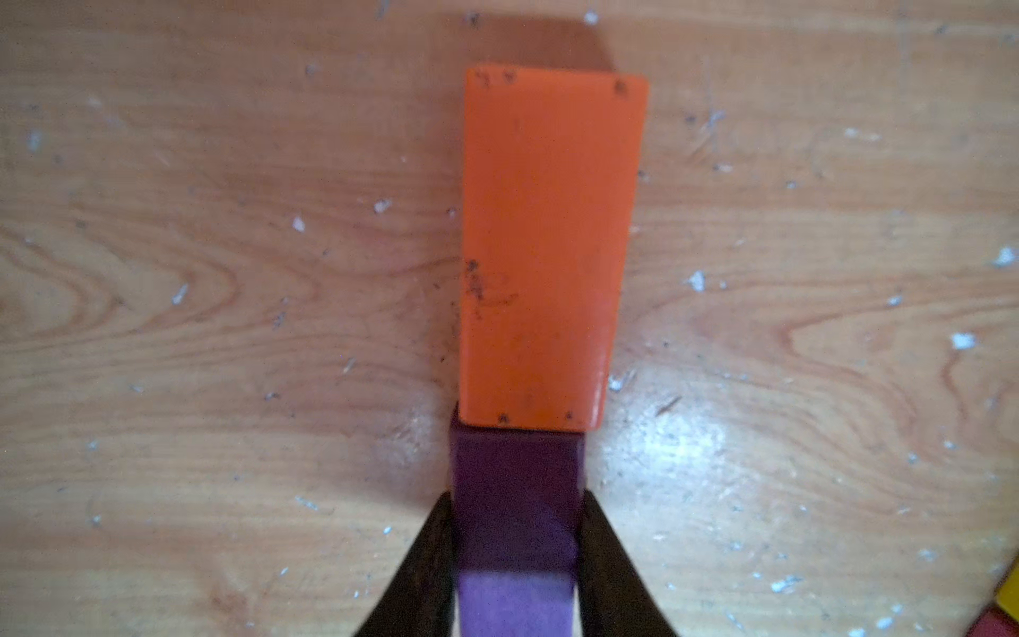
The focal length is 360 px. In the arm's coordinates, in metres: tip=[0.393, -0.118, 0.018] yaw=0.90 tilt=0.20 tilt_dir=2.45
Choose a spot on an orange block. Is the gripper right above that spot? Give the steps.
Orange block: pixel (550, 381)
Where the gripper would land: (516, 509)
Error right in the image ≈ 0.006 m
Error up in the image ≈ 0.043 m
Image right, in the arm's axes = (cos(yaw), sin(yaw)) = (cos(0.90), sin(0.90)) = (0.622, 0.783)
Image up, in the arm's axes = (-sin(yaw), cos(yaw)) = (-0.783, 0.622)
Move = error right × image right + error up × image up = 0.006 × (0.622, 0.783) + 0.043 × (-0.783, 0.622) = (-0.030, 0.031) m
New position = tip + move = (0.393, -0.118) + (-0.030, 0.031) = (0.363, -0.087) m
Length of the move = √((-0.030)² + 0.031²) = 0.043 m
Lined up (within 0.02 m)? 0.043 ≥ 0.02, so no
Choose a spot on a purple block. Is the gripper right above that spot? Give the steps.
Purple block: pixel (518, 472)
Where the gripper would land: (516, 509)
Error right in the image ≈ 0.000 m
Error up in the image ≈ 0.022 m
Image right, in the arm's axes = (cos(yaw), sin(yaw)) = (cos(0.90), sin(0.90)) = (0.622, 0.783)
Image up, in the arm's axes = (-sin(yaw), cos(yaw)) = (-0.783, 0.622)
Move = error right × image right + error up × image up = 0.000 × (0.622, 0.783) + 0.022 × (-0.783, 0.622) = (-0.017, 0.014) m
New position = tip + move = (0.393, -0.118) + (-0.017, 0.014) = (0.376, -0.104) m
Length of the move = √((-0.017)² + 0.014²) = 0.022 m
Lined up (within 0.02 m)? 0.022 ≥ 0.02, so no
